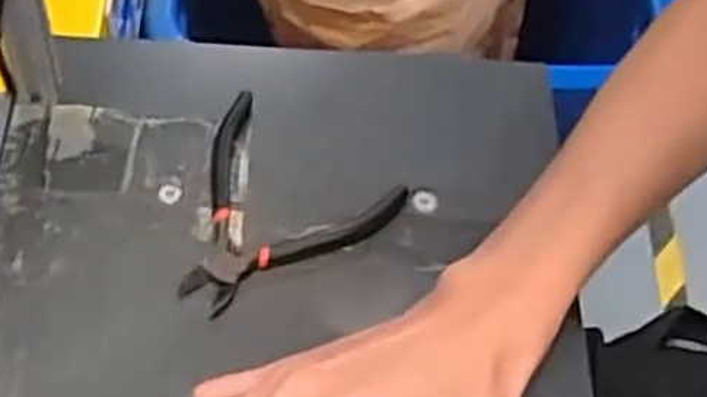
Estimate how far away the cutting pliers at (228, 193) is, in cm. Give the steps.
Opposite edges: (179, 297), (407, 186)
Real span parallel to the image plane ≈ 12.6 cm
Span in the image = √((407 − 179)² + (297 − 186)²) = 254 px
Focal length ≈ 960 px
Distance from the camera = focal length × real span / span in the image = 960 × 12.6 / 254 = 47.6 cm
